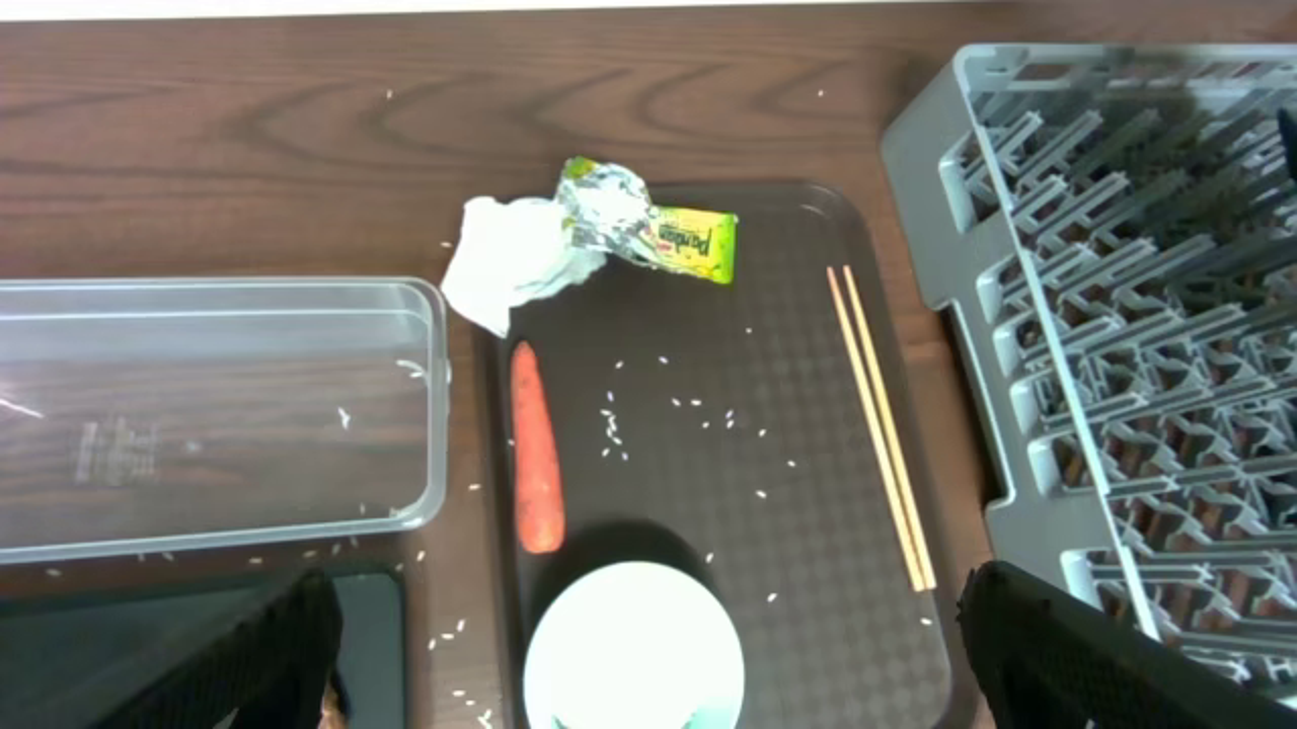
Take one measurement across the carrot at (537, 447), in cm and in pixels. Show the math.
True size ≈ 12.9 cm
Opposite edges: (534, 350), (541, 551)
Size in the image = √((541 - 534)² + (551 - 350)²) = 201 px
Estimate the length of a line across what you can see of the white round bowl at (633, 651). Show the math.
True size ≈ 11.6 cm
Opposite edges: (529, 644), (738, 644)
Size in the image = 738 - 529 = 209 px
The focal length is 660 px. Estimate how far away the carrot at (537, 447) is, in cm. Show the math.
Depth = focal length × true size / size in the image = 660 × 12.9 / 201 = 42.4 cm
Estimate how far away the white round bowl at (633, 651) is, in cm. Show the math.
Depth = focal length × true size / size in the image = 660 × 11.6 / 209 = 36.6 cm
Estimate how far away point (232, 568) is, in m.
0.378
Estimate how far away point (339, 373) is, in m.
0.423
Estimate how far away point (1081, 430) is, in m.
0.389
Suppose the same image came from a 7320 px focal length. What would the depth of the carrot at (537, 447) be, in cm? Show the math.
Depth = focal length × true size / size in the image = 7320 × 12.9 / 201 = 469.8 cm
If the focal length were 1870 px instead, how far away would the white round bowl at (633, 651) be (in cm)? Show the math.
Depth = focal length × true size / size in the image = 1870 × 11.6 / 209 = 103.8 cm
